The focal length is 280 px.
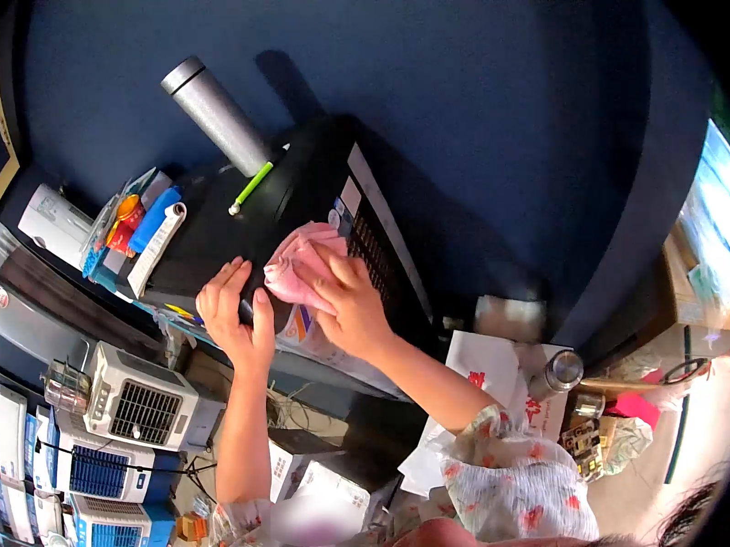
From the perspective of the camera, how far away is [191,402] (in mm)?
1375

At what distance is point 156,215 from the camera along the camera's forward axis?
0.481 m

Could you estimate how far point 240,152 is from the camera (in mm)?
361

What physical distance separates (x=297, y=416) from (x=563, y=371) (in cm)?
150.7

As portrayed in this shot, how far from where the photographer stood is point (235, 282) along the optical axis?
0.849 feet

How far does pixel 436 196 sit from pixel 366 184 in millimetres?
170

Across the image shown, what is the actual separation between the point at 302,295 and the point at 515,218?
53.1 centimetres

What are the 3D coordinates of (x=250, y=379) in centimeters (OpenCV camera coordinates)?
(-12.3, 11.6, 27.2)

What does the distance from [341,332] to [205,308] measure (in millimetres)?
149

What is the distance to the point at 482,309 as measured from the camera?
2.730 ft

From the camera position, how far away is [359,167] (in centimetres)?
46.5

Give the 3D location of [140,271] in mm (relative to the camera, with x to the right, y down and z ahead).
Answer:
(-433, -9, 417)

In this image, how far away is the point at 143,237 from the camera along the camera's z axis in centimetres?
46.5

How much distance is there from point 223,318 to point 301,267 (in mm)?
98

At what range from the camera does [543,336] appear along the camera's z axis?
0.681 m

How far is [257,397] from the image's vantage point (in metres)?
0.274

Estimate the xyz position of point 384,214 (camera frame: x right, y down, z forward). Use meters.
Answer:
(0.041, -0.118, 0.556)
